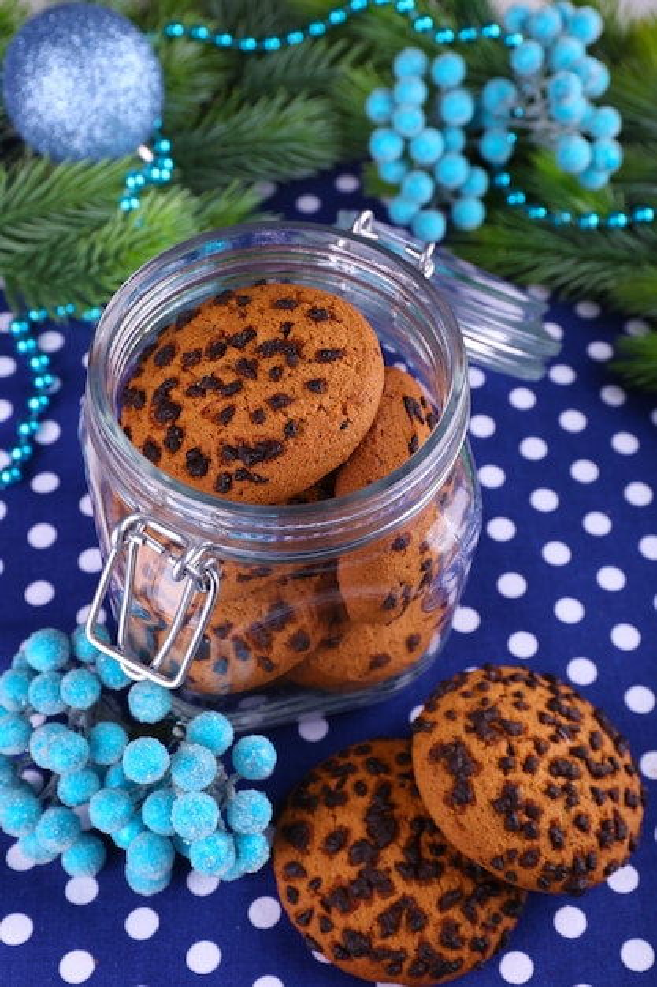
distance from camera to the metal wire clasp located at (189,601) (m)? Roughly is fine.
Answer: 0.46 meters.
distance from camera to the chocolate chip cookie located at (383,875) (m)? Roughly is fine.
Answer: 0.48 meters.
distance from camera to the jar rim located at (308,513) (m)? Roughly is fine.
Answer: 0.45 meters.
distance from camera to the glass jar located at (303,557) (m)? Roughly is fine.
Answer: 0.47 meters.
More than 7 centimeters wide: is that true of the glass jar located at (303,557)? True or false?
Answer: True.
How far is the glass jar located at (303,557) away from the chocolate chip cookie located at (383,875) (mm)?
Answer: 89 millimeters.
